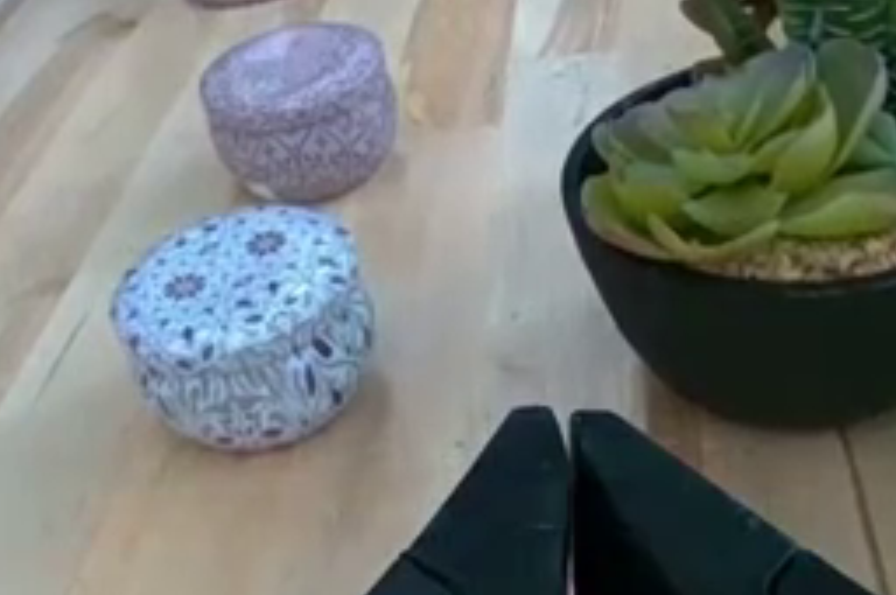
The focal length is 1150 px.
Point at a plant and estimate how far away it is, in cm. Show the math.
Position in the image: (750, 162)
Endpoints: (585, 183), (871, 133)
Size in pixels = sqrt((871 - 585)^2 + (183 - 133)^2) = 290 px
Physical size: about 5.8 cm
Distance = focal length * physical size / size in pixels = 1150 * 5.8 / 290 = 23.0 cm
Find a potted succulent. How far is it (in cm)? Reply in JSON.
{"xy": [859, 176], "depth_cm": 22.1}
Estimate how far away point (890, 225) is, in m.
0.219
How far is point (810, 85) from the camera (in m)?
0.228
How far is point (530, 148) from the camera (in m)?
0.384
